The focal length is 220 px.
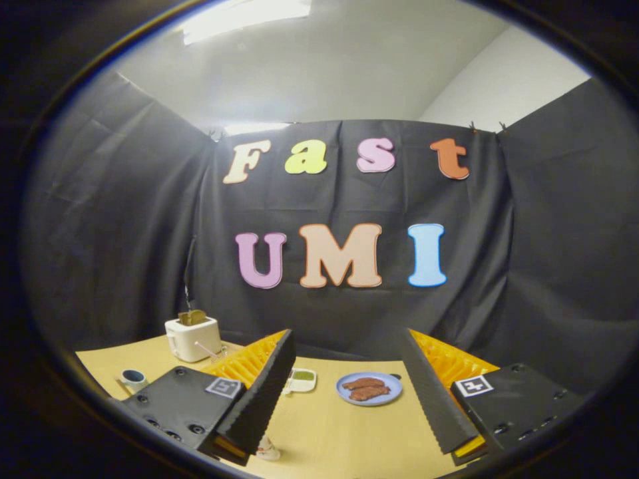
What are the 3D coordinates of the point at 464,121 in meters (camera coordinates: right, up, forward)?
(1.139, 1.168, 1.253)

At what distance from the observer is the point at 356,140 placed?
42.62 inches

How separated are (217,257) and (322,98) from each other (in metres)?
2.131

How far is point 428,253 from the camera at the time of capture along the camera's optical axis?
0.840 metres

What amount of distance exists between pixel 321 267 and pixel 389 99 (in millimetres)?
2285

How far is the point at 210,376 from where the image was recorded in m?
0.072

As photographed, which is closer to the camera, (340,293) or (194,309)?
(340,293)

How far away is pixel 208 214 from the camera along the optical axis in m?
1.279

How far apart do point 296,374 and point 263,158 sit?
4.234 ft

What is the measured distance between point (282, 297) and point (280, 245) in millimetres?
284

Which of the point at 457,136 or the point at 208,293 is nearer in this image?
the point at 457,136

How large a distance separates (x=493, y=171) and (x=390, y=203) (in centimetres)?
60.6

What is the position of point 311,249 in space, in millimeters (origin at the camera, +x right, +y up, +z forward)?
(-39, -53, 997)

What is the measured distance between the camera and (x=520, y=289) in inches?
24.75

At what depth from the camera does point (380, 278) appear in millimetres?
888

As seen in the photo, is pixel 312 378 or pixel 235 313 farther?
pixel 235 313

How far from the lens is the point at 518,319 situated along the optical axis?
0.587 meters

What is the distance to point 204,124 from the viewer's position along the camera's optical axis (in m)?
1.352

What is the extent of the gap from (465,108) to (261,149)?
1684 mm

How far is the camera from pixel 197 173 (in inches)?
52.07

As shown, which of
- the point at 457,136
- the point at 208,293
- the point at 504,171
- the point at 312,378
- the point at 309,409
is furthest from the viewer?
the point at 208,293

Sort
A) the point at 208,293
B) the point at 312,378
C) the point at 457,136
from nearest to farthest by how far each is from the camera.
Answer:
the point at 312,378 < the point at 457,136 < the point at 208,293

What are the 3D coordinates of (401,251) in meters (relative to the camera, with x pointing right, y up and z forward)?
(0.349, -0.060, 0.891)
